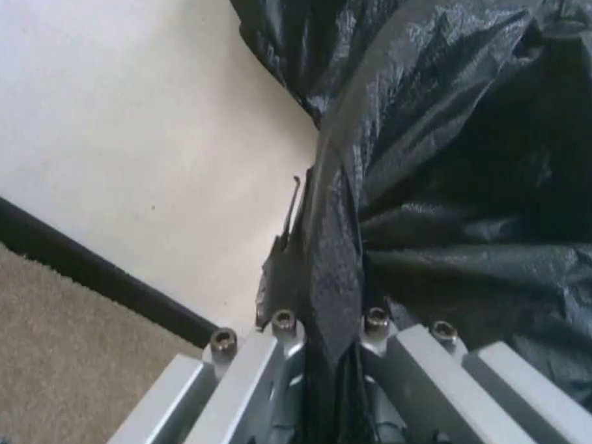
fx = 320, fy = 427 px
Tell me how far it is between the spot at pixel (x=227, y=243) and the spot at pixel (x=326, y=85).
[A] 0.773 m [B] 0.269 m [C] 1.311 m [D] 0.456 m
B
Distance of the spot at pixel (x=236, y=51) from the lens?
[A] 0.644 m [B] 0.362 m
B
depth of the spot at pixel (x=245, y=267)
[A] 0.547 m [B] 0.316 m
A
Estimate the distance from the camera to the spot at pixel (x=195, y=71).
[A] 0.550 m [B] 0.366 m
B
